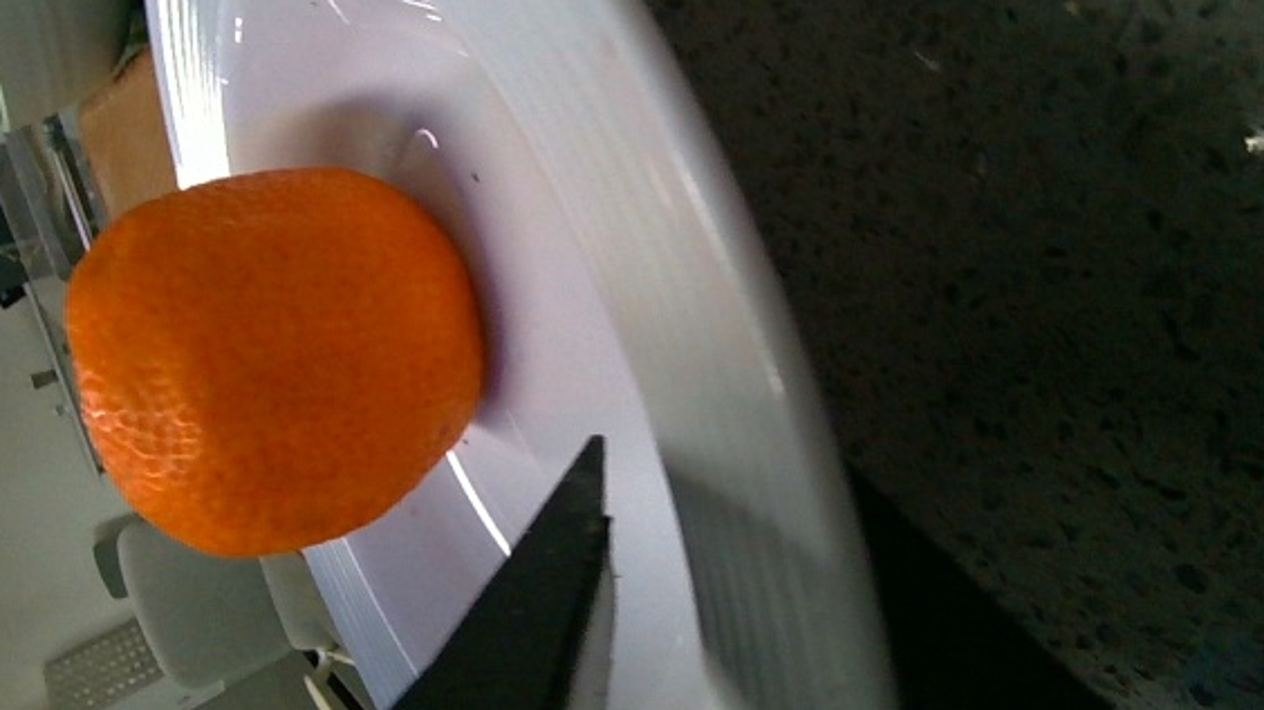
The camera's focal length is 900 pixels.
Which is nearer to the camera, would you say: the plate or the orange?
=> The plate is the nearer one.
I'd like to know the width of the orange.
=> Roughly 6.2 centimeters.
